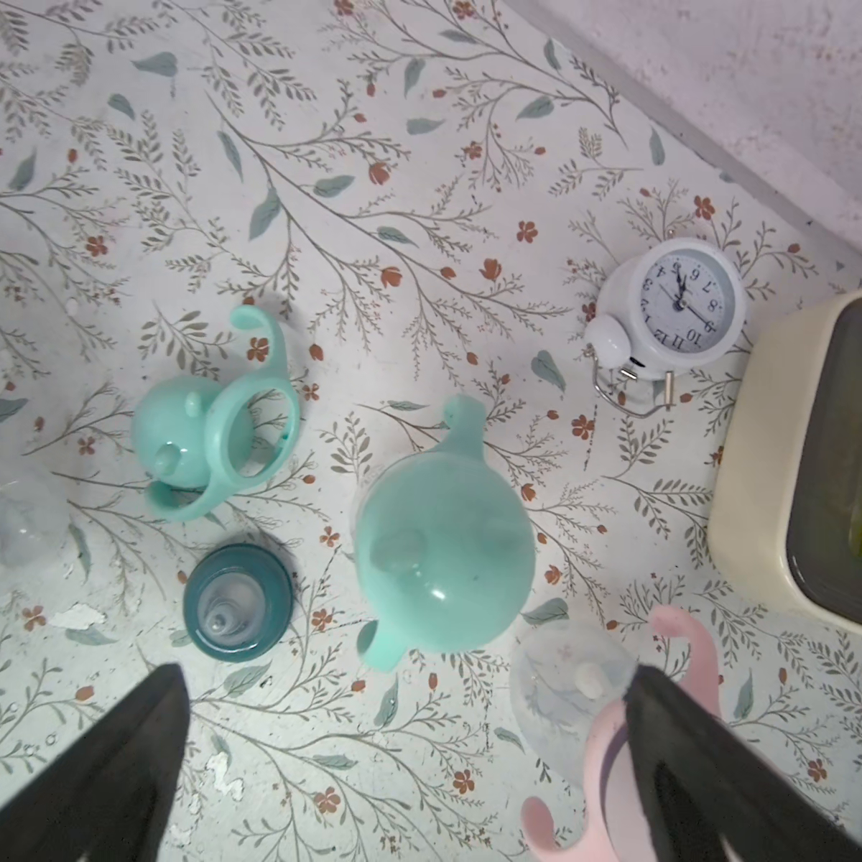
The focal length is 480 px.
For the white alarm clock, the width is 10.6 centimetres.
